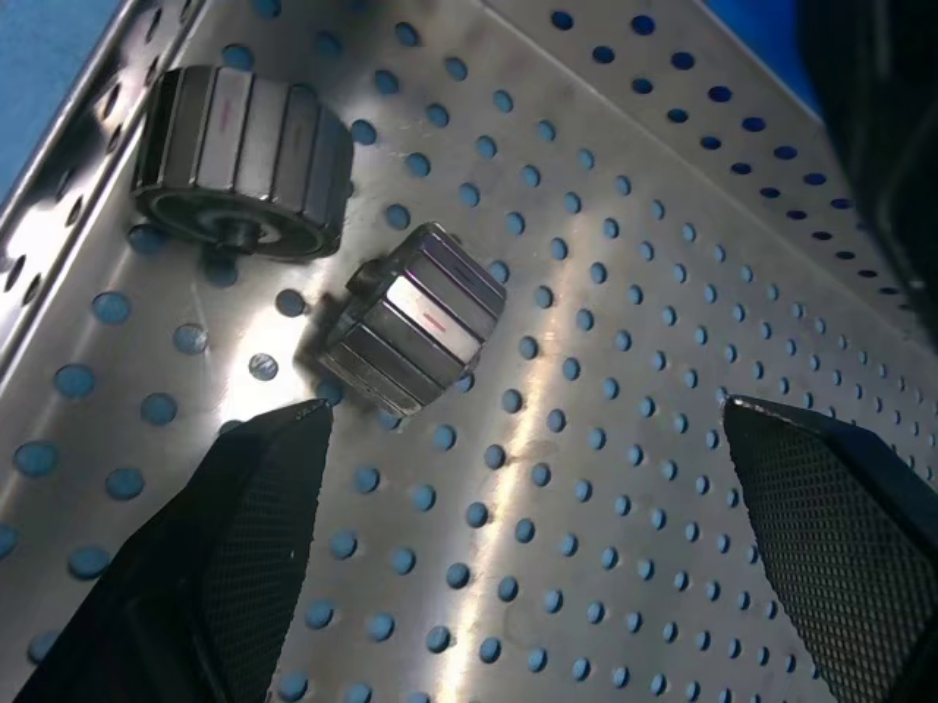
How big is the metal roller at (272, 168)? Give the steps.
Physical size ≈ 3.8 cm
Opposite edges: (143, 141), (348, 184)
Size in the image = sqrt((348 - 143)^2 + (184 - 141)^2) = 209 px
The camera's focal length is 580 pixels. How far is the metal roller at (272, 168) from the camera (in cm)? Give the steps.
Distance = focal length * physical size / size in the image = 580 * 3.8 / 209 = 10.5 cm
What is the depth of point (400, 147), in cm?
15.4
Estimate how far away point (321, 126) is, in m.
0.113
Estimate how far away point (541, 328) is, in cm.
17.6
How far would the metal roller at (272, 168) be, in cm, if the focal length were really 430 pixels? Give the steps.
Distance = focal length * physical size / size in the image = 430 * 3.8 / 209 = 7.8 cm
